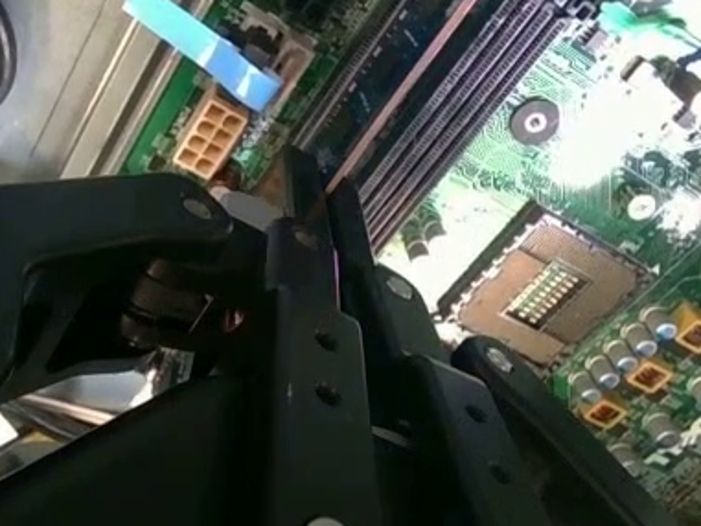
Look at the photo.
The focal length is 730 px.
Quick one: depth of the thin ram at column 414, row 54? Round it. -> approximately 0.16 m
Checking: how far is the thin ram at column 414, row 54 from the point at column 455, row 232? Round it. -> approximately 0.05 m
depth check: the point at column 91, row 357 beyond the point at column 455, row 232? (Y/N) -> N
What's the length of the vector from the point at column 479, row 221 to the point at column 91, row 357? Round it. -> approximately 0.12 m
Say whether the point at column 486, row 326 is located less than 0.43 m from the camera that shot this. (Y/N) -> Y
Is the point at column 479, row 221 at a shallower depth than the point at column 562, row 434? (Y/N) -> N
